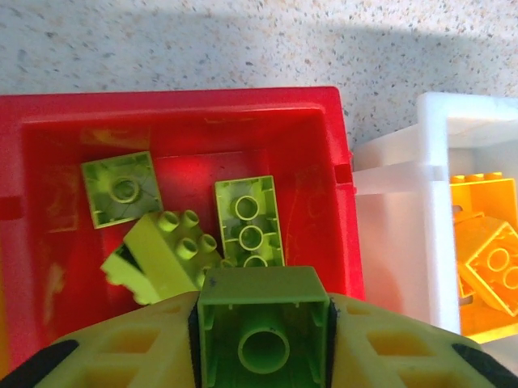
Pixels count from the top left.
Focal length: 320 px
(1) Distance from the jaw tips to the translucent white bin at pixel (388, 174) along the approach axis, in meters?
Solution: 0.078 m more.
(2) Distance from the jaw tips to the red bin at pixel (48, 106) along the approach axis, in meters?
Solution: 0.029 m more.
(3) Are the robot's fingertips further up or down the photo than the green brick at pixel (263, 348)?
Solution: In the photo, the robot's fingertips appear further up.
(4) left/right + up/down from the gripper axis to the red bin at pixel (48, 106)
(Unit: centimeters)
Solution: Shift 6.7 cm to the left and 5.3 cm up.
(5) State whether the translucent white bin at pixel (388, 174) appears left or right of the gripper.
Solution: Right!
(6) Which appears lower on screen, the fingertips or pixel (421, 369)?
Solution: In the photo, pixel (421, 369) appears lower than the fingertips.
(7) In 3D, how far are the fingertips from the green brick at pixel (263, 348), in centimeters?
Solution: 1.4 cm away.
